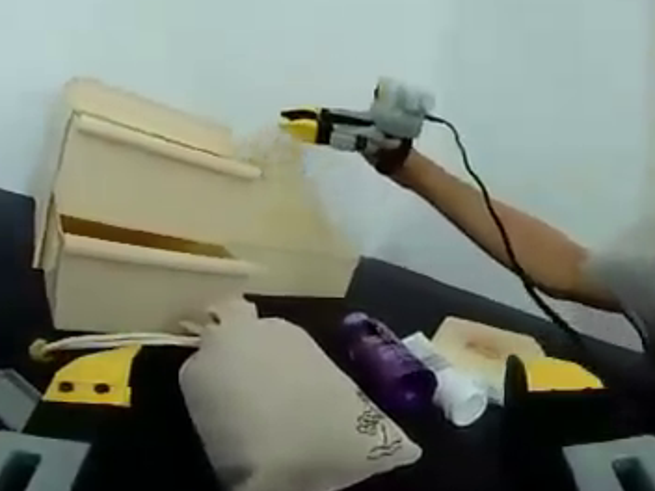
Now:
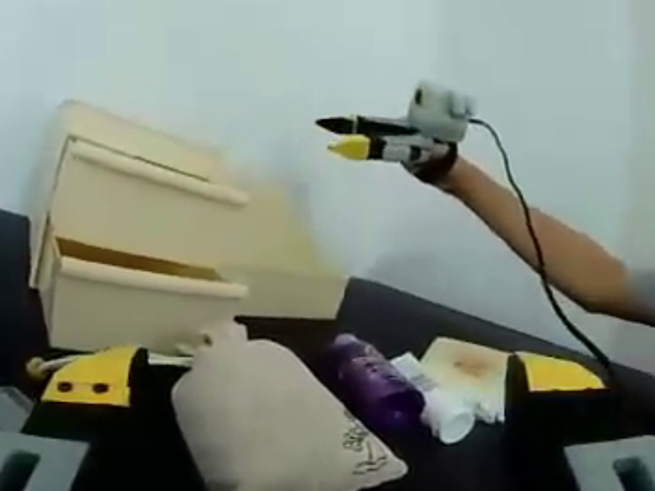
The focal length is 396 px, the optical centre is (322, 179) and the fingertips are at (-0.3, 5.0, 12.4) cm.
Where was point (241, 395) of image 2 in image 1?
[251, 378]
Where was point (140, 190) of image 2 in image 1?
[147, 165]
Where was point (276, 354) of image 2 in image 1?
[287, 333]
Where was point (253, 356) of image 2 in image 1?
[263, 336]
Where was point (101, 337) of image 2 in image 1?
[107, 316]
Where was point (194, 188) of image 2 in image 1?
[202, 162]
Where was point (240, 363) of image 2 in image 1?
[249, 346]
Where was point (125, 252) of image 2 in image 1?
[131, 228]
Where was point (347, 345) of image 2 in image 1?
[357, 323]
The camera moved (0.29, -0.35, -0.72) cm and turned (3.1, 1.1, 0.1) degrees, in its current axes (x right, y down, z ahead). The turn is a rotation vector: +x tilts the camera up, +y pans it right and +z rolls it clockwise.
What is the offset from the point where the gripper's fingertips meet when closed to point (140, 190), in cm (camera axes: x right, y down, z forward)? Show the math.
Same point in image 1: (147, 165)
Lens distortion: too large to triangulate
Depth ≈ 22.7 cm
Right of the camera ≈ -11.3 cm
Down from the camera ≈ 0.7 cm
From the fingertips = (right, down, depth) − fingertips = (-11.3, 0.7, 22.7) − (-0.3, 5.0, 12.4) = (-11.0, -4.3, 10.3) cm
Would the fingertips close on that exact spot? no
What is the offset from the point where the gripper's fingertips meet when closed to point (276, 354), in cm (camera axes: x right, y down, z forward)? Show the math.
Same point in image 1: (287, 333)
Lens distortion: too large to triangulate
Depth ≈ 17.2 cm
Right of the camera ≈ -2.2 cm
Down from the camera ≈ 8.2 cm
From the fingertips = (right, down, depth) − fingertips = (-2.2, 8.2, 17.2) − (-0.3, 5.0, 12.4) = (-1.9, 3.2, 4.8) cm
Would the fingertips close on that exact spot? no
